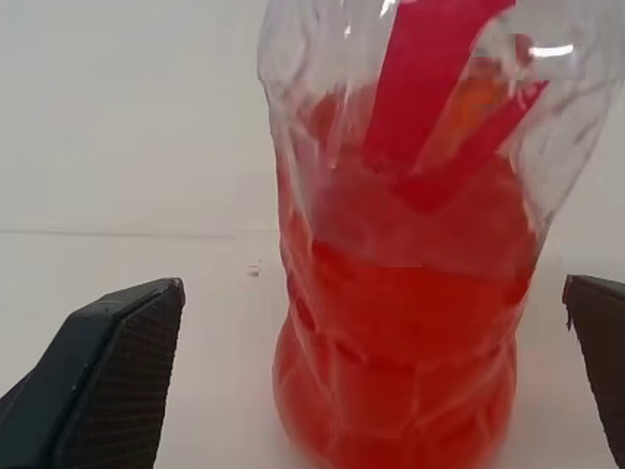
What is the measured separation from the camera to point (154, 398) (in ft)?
0.285

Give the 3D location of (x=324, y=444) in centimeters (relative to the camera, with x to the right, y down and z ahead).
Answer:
(0.3, 4.6, 12.6)

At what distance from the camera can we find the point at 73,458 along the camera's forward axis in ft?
0.203

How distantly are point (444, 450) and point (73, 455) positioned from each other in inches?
3.23

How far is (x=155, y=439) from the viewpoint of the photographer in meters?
0.087

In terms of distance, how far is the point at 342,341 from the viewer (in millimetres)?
106

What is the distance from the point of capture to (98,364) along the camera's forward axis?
0.225 ft

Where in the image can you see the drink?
(400, 368)

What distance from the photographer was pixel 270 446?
0.467 ft

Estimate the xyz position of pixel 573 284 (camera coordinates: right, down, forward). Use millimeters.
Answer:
(45, 8, 97)

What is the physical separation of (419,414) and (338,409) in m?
0.017

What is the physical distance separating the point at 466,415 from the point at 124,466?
0.072 m

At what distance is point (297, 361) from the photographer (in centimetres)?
12.4

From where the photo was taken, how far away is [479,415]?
0.397ft

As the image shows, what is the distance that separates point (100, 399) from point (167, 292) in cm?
3.0
